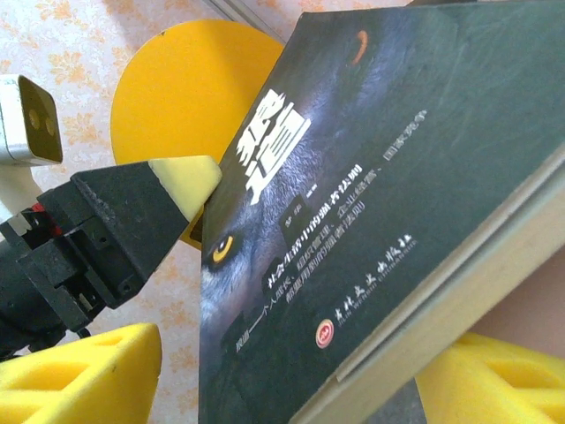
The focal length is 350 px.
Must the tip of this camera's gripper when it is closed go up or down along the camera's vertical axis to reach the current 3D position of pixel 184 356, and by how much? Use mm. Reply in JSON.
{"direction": "down", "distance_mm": 256}

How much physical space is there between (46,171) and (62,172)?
22mm

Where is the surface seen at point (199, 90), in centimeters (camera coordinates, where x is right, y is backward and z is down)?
(-7.1, -28.4, -9.8)

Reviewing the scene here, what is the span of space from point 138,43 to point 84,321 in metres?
0.566

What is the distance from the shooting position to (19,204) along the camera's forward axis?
0.182 m

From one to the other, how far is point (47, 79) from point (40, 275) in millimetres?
522

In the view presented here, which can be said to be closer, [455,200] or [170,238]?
[455,200]

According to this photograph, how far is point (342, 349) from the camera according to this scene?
2.87 inches

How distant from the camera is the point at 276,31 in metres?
0.645

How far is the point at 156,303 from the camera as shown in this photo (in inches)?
25.33

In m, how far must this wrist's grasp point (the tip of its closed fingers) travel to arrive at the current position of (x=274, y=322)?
0.009

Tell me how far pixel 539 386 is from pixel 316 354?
0.045 meters

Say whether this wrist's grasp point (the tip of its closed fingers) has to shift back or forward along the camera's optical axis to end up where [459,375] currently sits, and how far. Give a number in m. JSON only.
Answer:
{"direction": "back", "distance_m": 0.023}

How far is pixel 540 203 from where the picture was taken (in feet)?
0.184

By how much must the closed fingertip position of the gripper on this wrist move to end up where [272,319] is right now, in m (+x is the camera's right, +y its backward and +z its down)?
(-0.004, -0.010, -0.002)

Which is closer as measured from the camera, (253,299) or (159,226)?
(253,299)

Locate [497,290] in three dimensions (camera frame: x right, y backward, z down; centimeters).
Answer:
(3.8, -6.2, 1.5)

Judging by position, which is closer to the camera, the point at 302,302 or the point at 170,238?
the point at 302,302

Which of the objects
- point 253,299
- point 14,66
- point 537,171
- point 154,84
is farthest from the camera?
point 14,66

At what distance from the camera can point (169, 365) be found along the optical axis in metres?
0.666

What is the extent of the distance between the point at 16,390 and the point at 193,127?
0.804 ft

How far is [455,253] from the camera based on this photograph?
61 millimetres

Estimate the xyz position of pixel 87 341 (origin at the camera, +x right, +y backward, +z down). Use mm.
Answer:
(-45, -78, 30)

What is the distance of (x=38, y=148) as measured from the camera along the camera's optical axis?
0.593ft

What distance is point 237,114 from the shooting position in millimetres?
300

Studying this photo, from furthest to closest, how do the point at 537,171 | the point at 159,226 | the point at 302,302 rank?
the point at 159,226, the point at 302,302, the point at 537,171

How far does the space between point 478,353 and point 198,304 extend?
0.662 m
